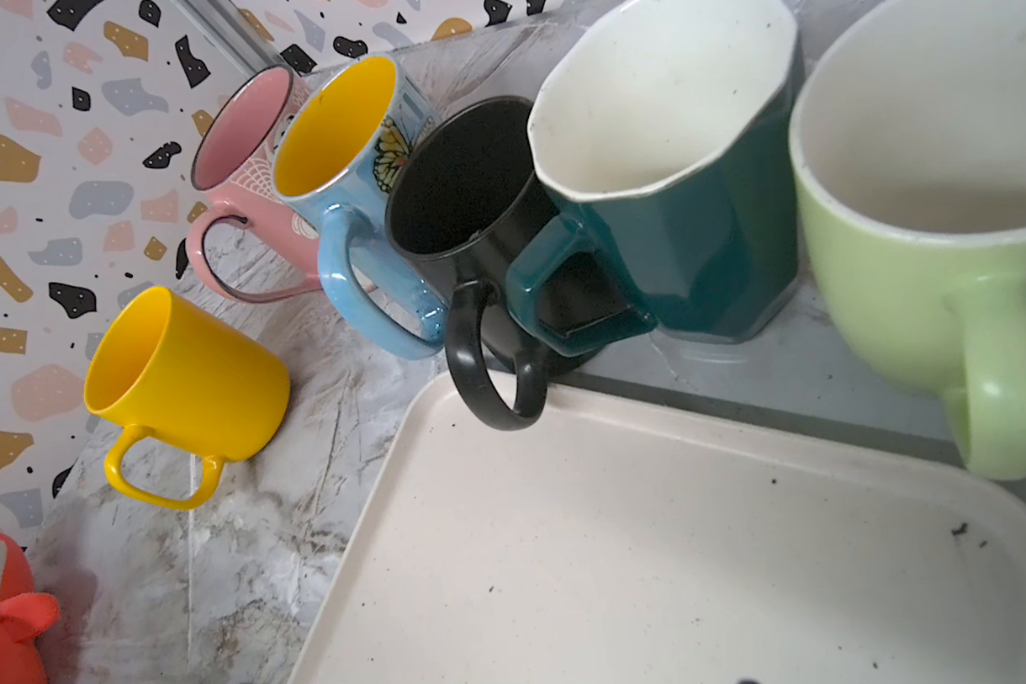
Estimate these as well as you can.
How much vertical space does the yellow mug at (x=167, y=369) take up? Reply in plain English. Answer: Its top is 9.8 cm up.
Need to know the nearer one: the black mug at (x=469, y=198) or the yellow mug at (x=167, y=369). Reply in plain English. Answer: The black mug sits closer.
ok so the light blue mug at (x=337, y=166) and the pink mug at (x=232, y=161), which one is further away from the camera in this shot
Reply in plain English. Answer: It's the pink mug.
